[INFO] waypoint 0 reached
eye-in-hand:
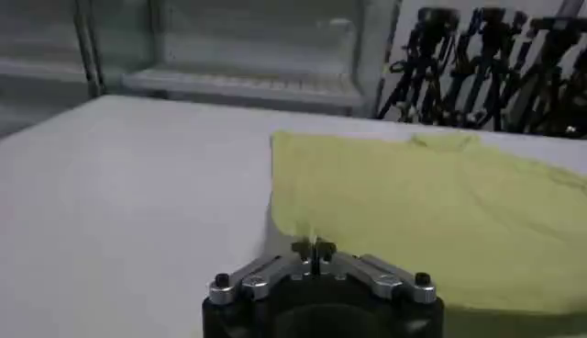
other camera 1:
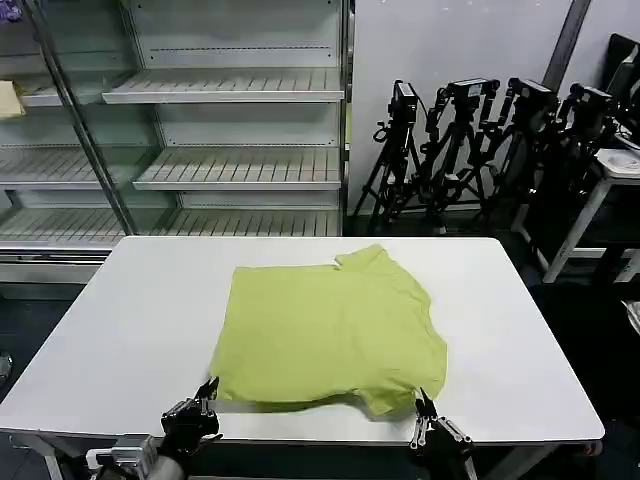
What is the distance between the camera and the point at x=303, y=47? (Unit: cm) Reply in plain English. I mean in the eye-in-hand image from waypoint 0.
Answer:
142.1 centimetres or so.
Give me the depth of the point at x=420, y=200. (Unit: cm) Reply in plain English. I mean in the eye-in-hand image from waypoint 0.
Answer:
Somewhere near 39.5 centimetres.
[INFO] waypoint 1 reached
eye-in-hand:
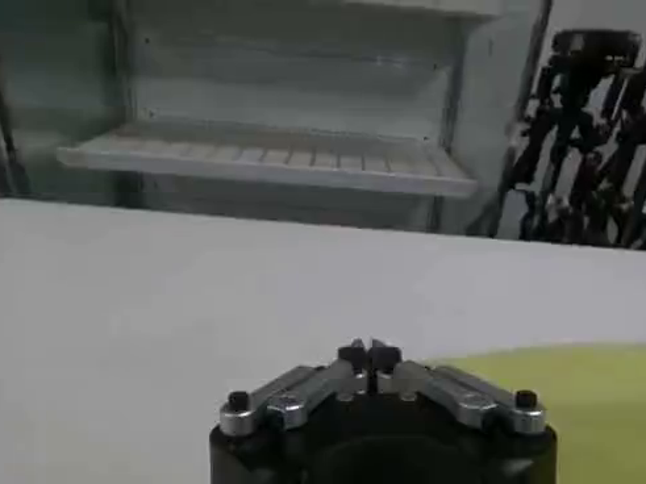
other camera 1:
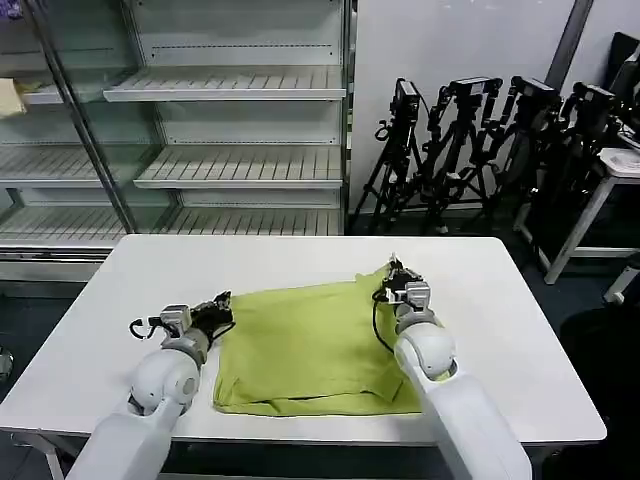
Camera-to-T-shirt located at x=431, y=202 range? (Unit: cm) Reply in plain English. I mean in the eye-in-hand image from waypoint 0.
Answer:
Roughly 39.4 centimetres.
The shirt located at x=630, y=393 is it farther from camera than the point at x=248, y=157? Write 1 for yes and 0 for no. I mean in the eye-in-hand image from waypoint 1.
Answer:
0
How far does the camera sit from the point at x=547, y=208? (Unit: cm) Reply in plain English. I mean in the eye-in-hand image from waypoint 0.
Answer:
It's roughly 41.1 centimetres from the lens.
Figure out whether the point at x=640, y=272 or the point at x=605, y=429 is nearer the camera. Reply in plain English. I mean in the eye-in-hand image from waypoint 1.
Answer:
I'd say the point at x=605, y=429.
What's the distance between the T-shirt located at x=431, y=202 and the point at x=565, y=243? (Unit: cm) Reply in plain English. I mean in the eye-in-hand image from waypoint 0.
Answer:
About 14.6 centimetres, straight-line.
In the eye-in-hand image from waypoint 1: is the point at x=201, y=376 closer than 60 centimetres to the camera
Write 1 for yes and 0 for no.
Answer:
1
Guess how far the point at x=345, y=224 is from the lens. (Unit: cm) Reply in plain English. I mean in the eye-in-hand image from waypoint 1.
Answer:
135.0 centimetres, roughly.
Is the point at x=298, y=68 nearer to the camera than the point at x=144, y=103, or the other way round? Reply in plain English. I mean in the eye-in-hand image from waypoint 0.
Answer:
Pretty sure it's the point at x=144, y=103.
